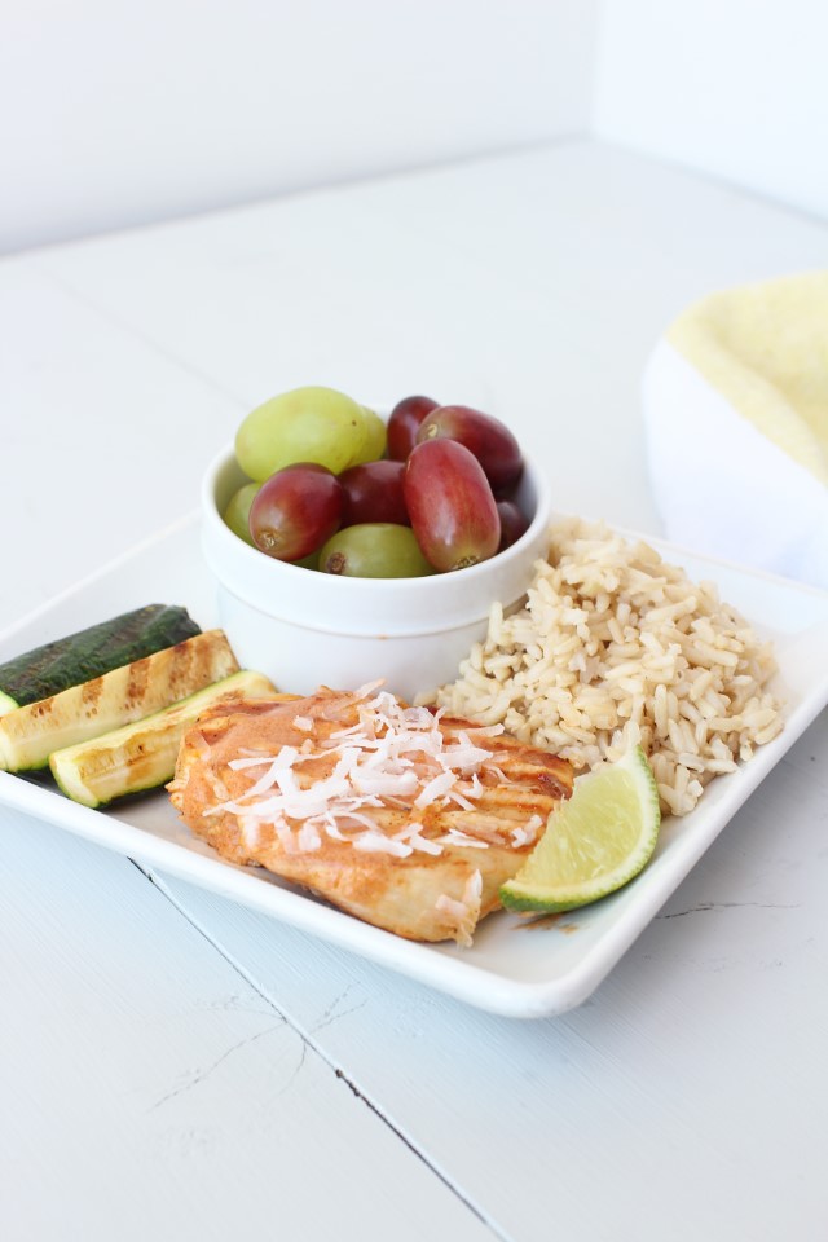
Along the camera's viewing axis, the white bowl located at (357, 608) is 594 mm out.
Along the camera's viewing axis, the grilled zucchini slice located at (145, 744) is 570 mm out.
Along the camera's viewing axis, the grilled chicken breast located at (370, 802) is 529 mm out.
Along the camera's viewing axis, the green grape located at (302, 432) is 631 mm out.
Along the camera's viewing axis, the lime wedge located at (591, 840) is 533 mm out.
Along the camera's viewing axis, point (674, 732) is 566 mm out.
